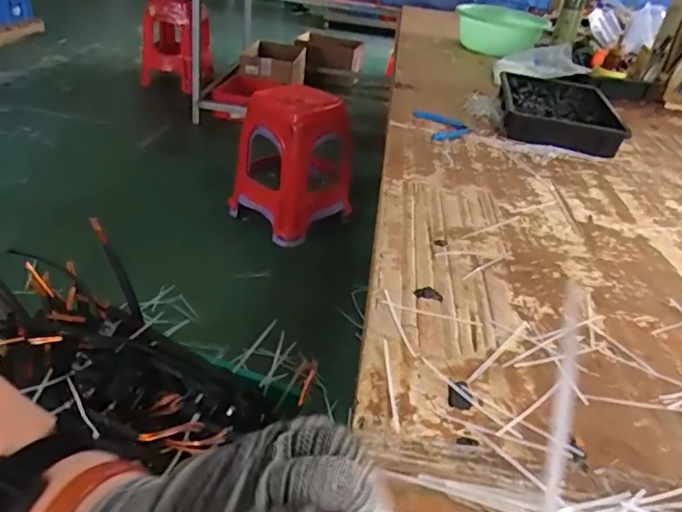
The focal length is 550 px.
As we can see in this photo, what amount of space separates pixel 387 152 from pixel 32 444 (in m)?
0.830

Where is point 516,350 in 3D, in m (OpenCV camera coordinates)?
(0.184, 0.099, 0.587)

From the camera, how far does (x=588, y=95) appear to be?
134.6cm

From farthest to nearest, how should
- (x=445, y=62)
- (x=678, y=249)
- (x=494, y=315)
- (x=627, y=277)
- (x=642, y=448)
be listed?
(x=445, y=62) → (x=678, y=249) → (x=627, y=277) → (x=494, y=315) → (x=642, y=448)

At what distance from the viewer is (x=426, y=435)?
0.478 meters

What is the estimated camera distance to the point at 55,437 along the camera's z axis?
26.3cm

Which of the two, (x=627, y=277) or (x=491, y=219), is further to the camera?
(x=491, y=219)

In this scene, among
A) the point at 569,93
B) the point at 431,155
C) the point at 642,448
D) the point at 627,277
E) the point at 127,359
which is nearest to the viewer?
the point at 642,448

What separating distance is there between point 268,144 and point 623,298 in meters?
1.462

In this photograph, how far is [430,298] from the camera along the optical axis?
0.652 metres

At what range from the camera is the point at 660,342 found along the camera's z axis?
2.086ft

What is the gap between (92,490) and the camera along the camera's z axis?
0.790ft

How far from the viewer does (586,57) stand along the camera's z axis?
69.06 inches

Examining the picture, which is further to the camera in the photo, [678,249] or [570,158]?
[570,158]

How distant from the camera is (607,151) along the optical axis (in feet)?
3.687

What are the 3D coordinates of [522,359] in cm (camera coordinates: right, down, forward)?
(18.7, 10.6, 57.7)

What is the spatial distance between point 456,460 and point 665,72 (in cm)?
152.8

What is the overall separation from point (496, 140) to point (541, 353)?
657mm

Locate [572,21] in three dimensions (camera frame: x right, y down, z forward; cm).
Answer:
(69.9, -70.8, 166.1)

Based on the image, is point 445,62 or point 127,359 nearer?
point 127,359

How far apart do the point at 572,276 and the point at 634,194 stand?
37.0cm

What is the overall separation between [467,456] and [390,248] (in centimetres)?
32.0

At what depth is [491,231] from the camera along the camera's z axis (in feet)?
2.646
